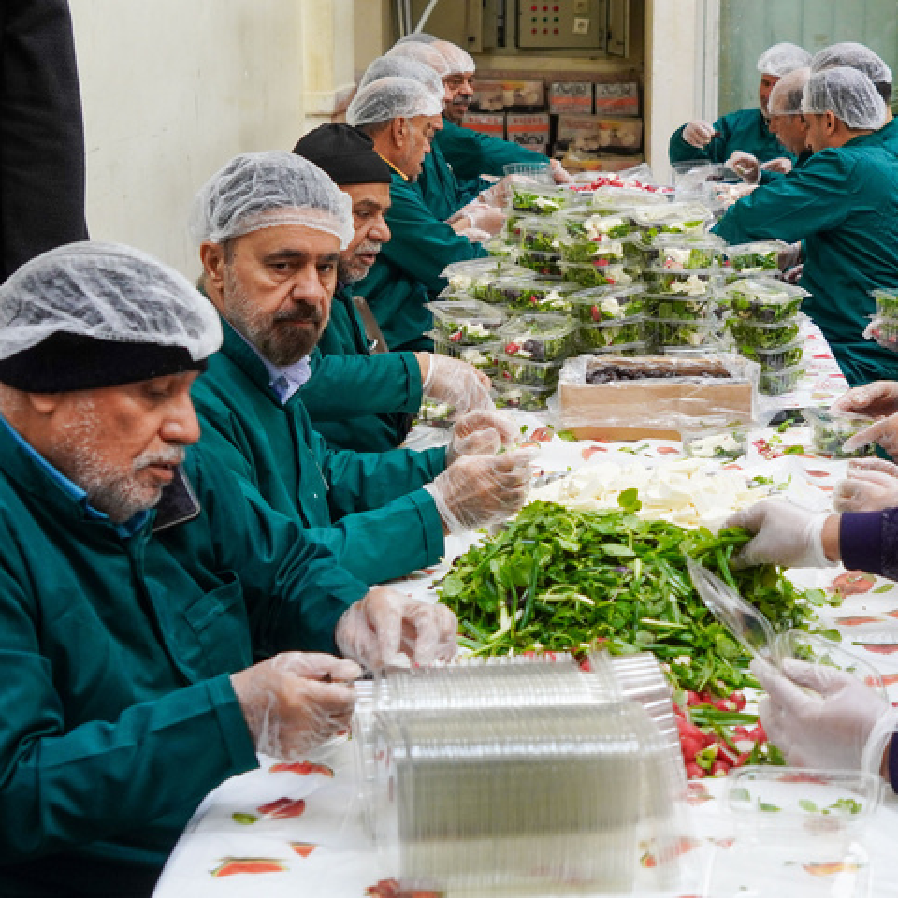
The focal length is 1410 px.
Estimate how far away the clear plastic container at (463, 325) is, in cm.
437.1
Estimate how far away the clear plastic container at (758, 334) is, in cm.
449.6
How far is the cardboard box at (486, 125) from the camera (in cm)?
1075.8
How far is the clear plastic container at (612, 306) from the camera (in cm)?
452.0
